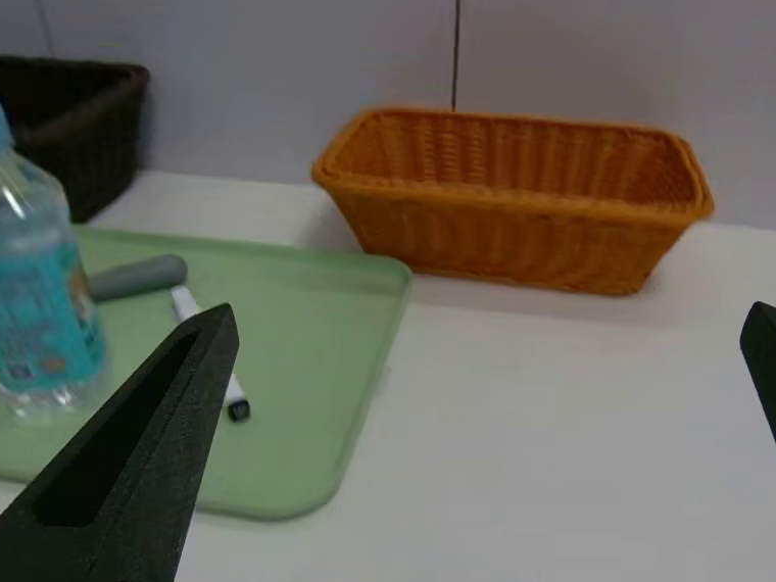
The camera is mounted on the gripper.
Input: Give the true size of the orange basket at (508, 199) along its longest axis. Measure in cm.
Output: 26.6 cm
Input: How much distance separates the camera from the orange basket at (508, 199) in cm?
Output: 45.5 cm
Input: How far does the camera sit from the dark basket at (82, 136) in cm?
Output: 55.4 cm
